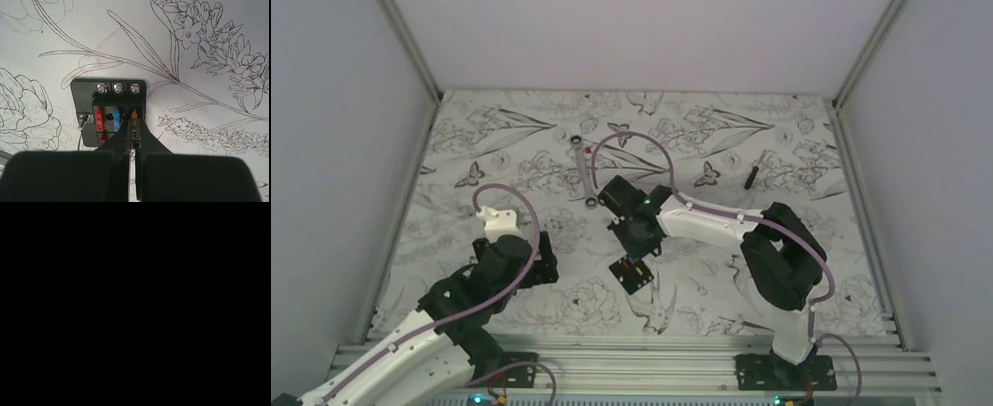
Q: Is the fuse box @ (x=107, y=111) rightward of where the gripper currently is? Yes or no?
A: No
Q: How far am I from the orange fuse @ (x=134, y=114), measured at the fingertips, in millimetres? Roughly is fine.
A: 9
Q: how far do the fingers have to go forward to get to the fuse box @ (x=107, y=111)
Report lengths in millimetres. Roughly is fine.
A: 10
